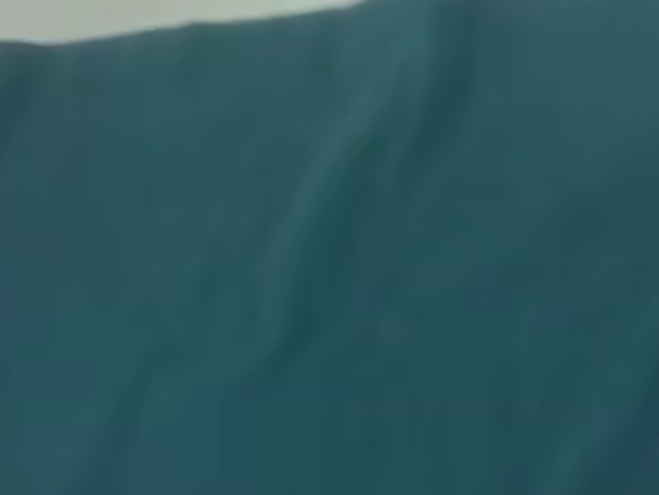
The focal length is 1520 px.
Query: So how far is point [150, 223] from point [210, 405], in metres? Format: JSON
Result: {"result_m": 0.087}
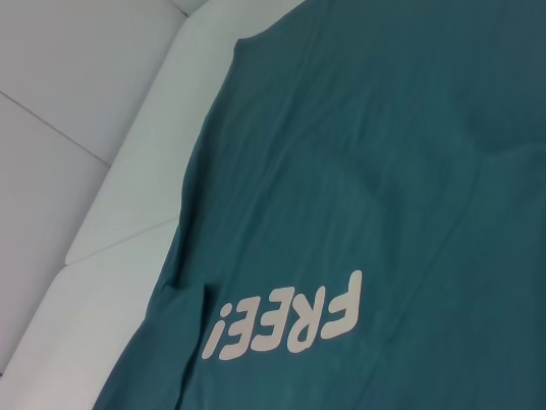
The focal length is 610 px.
Query: So how far is point [473, 156] from point [71, 347], in metres? Format: JSON
Result: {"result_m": 0.566}
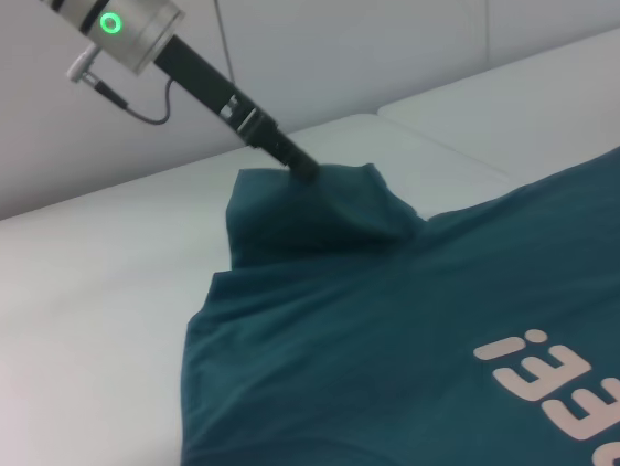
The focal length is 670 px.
Query: So how far is point [378, 240] from point [237, 417], in metres? Format: JSON
Result: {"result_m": 0.215}
